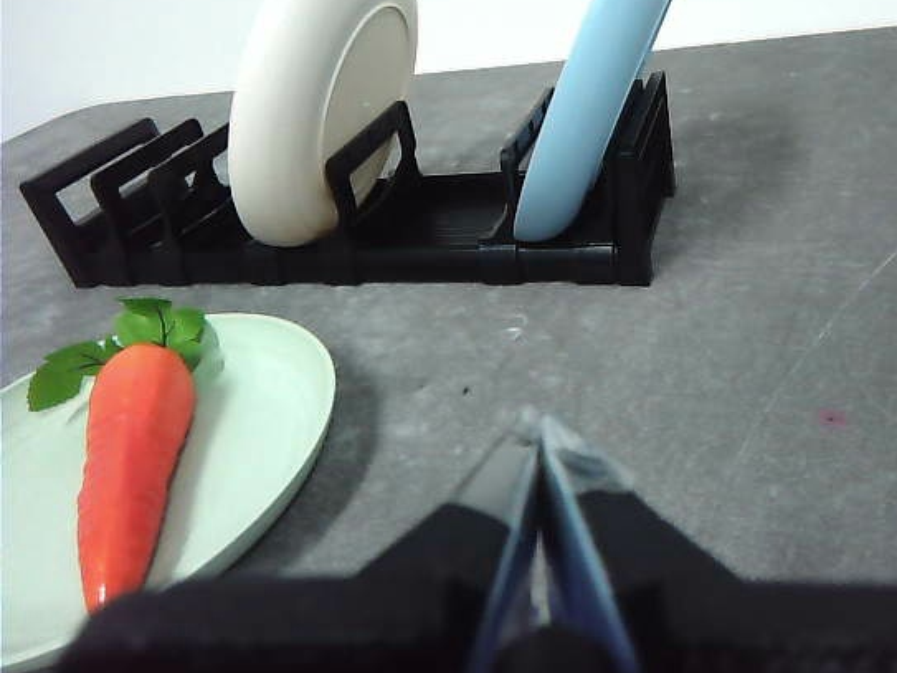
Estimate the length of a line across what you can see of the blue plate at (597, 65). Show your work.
Physical span ≈ 3.0 cm
Opposite edges: (570, 54), (631, 80)
Apparent span = √((631 - 570)² + (80 - 54)²) = 66 px
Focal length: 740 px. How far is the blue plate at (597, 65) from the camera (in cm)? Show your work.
Distance from the camera = focal length × physical span / apparent span = 740 × 3.0 / 66 = 33.6 cm
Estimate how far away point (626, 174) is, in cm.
36.5
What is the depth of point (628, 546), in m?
0.086
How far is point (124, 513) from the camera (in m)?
0.278
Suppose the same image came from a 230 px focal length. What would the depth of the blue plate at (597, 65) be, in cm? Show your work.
Distance from the camera = focal length × physical span / apparent span = 230 × 3.0 / 66 = 10.5 cm
